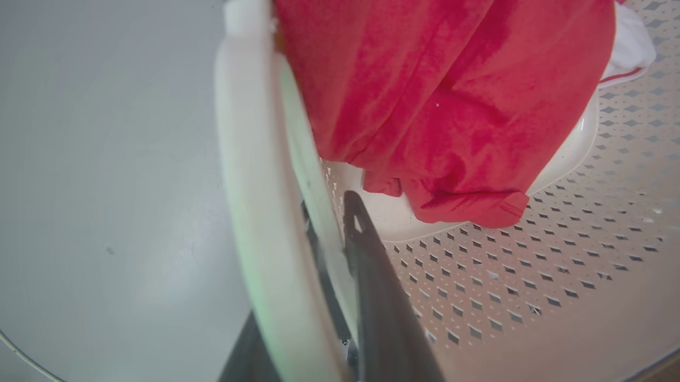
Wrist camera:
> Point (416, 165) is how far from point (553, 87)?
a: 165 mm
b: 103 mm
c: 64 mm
b
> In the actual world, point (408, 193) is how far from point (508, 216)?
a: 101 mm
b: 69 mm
a
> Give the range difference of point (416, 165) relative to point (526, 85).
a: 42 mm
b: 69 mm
a
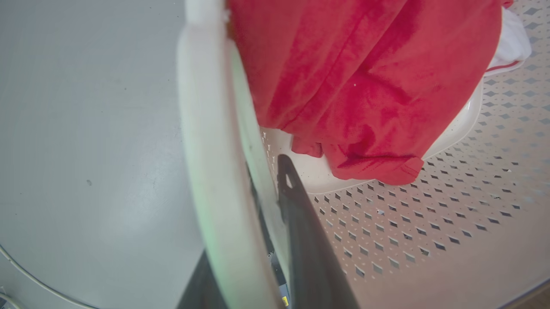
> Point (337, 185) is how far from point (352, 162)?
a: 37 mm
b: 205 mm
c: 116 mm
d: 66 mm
a
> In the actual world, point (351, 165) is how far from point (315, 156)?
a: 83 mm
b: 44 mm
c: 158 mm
b
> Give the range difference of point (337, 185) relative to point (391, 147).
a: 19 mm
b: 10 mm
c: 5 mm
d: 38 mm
d
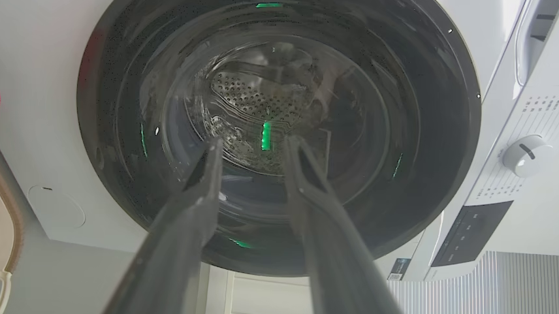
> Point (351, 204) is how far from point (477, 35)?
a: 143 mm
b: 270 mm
b
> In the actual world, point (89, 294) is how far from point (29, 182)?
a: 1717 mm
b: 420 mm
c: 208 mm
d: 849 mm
b
